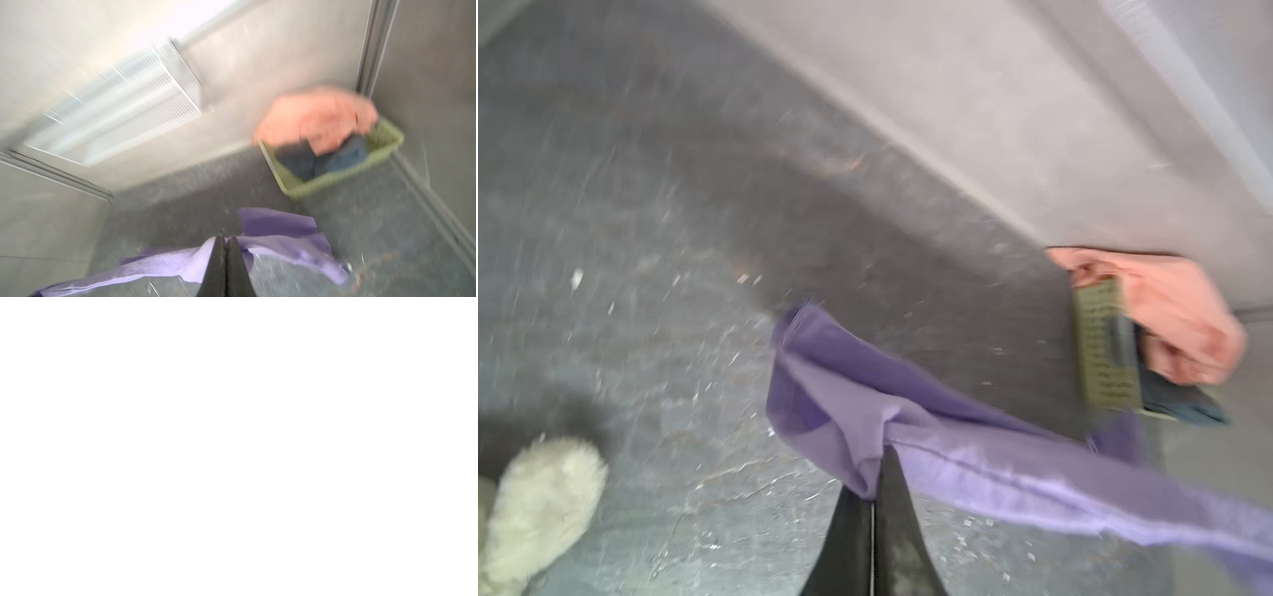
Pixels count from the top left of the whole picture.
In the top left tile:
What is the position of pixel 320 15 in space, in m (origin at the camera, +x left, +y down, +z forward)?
(-0.207, -0.280, 0.373)

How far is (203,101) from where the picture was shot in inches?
20.41

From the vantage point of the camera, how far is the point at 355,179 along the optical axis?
17.64 inches

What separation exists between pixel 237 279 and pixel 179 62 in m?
0.405

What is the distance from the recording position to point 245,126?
2.008 feet

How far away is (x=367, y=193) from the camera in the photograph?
42.0 centimetres

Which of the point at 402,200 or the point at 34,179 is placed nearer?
the point at 402,200

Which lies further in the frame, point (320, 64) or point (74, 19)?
point (320, 64)

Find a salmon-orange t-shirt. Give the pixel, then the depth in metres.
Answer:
(317, 117), 0.427 metres

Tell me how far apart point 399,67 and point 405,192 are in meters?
0.272

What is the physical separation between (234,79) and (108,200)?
34.76 inches

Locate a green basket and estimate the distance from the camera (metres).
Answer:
[342,177], 0.463 metres

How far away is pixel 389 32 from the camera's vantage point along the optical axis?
37.9 cm

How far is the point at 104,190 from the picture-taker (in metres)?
0.882

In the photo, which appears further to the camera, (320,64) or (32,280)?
(32,280)

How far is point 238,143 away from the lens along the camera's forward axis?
0.681 meters

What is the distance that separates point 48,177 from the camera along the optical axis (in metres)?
0.701

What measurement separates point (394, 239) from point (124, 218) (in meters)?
0.910

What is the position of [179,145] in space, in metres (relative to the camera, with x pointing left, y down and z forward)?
(0.193, -0.013, 0.661)
